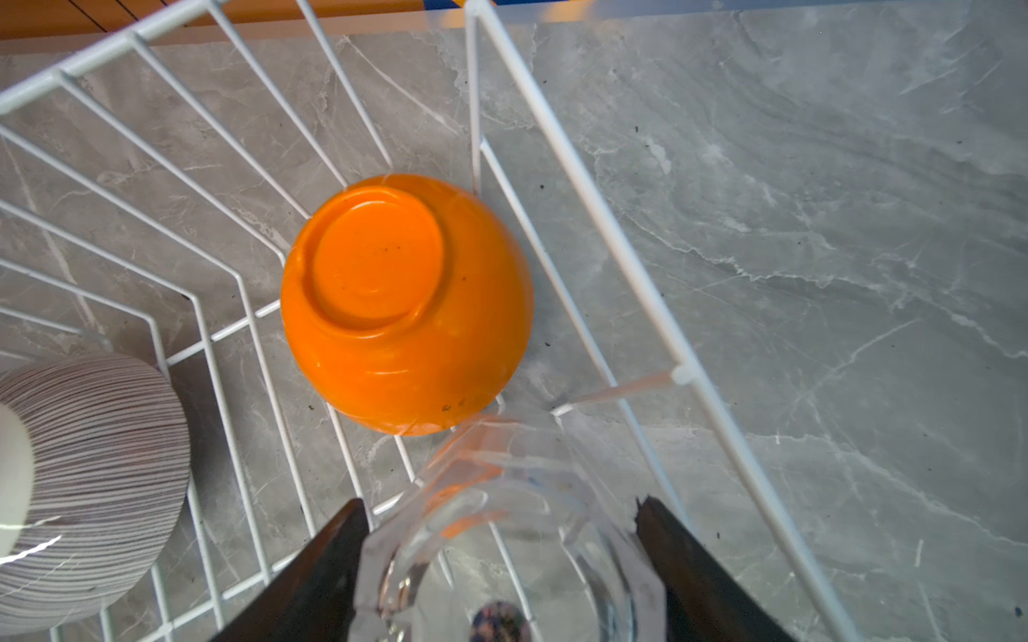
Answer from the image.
Moving the orange bowl at (408, 279) over to the grey-striped bowl at (98, 409) requires a horizontal shift in the frame to the left.
Vertical direction in the photo, the grey-striped bowl at (98, 409) to the orange bowl at (408, 279): up.
